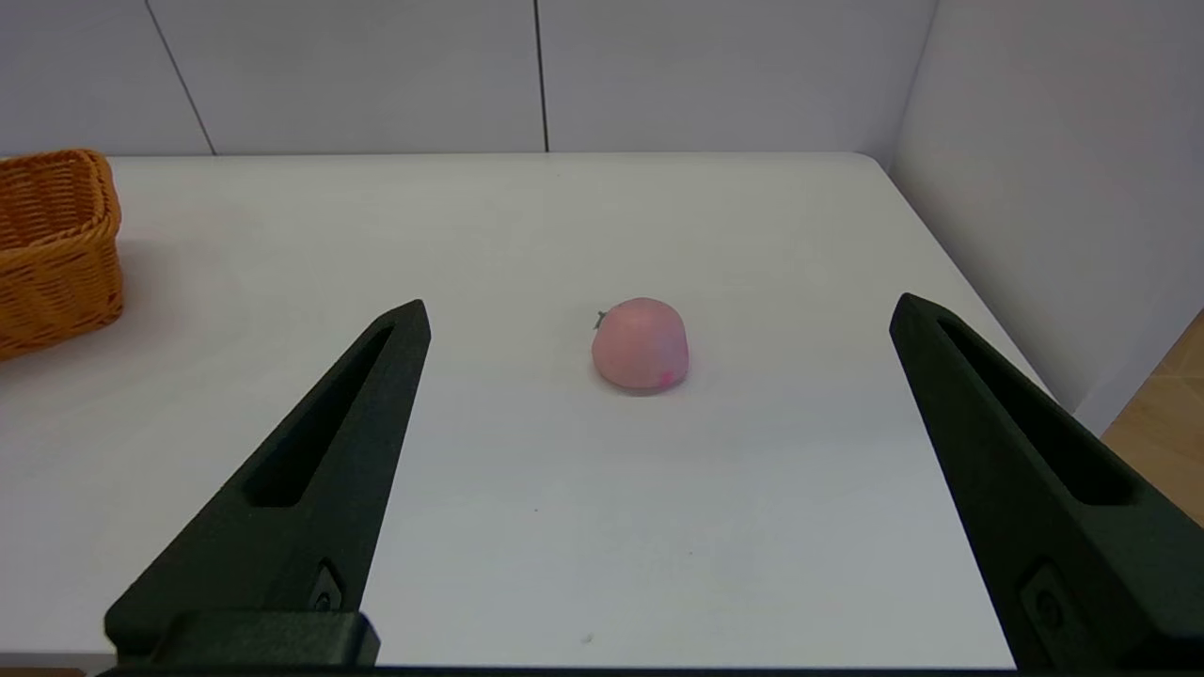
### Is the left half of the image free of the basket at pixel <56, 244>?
no

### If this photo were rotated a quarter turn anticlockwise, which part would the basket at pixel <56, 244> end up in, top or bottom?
bottom

